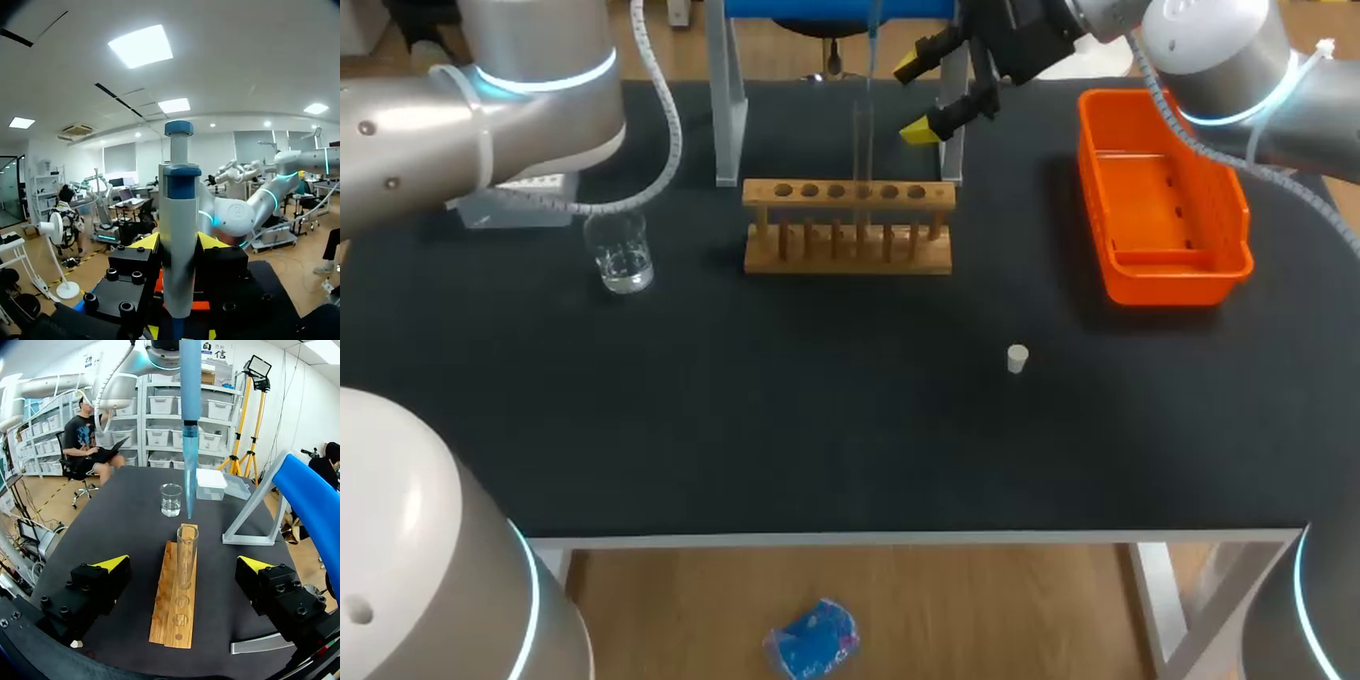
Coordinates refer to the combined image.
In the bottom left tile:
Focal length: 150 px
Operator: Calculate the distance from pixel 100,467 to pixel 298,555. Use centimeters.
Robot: 225.6 centimeters.
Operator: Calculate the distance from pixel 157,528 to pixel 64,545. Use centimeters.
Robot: 29.1 centimeters.
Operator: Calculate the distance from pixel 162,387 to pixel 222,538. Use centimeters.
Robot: 214.7 centimeters.
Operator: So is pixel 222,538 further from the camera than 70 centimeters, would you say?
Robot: No.
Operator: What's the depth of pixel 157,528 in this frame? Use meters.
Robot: 0.420 meters.
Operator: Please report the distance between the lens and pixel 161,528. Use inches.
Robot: 16.5 inches.
